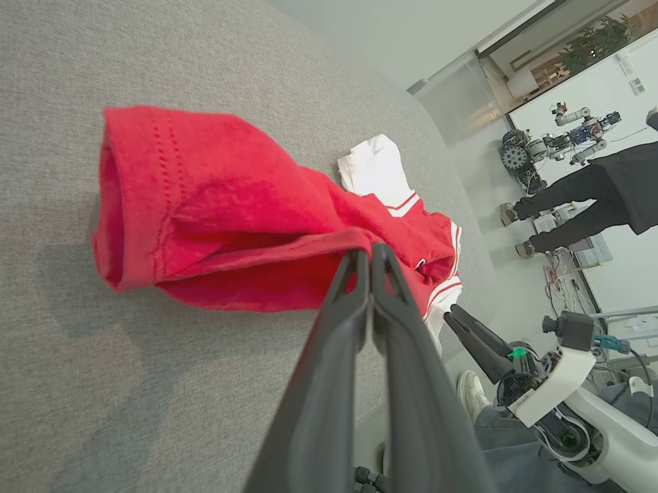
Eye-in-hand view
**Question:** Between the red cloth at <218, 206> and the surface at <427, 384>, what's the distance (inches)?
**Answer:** 3.5 inches

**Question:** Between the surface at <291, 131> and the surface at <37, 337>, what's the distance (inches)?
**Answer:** 9.3 inches

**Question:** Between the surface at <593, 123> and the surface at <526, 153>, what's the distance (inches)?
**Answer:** 23.8 inches

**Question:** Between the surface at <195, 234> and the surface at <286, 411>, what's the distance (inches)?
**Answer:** 3.3 inches

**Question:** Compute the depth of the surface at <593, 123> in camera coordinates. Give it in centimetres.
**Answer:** 245.8 centimetres

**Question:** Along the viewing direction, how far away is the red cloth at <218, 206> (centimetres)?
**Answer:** 11.9 centimetres

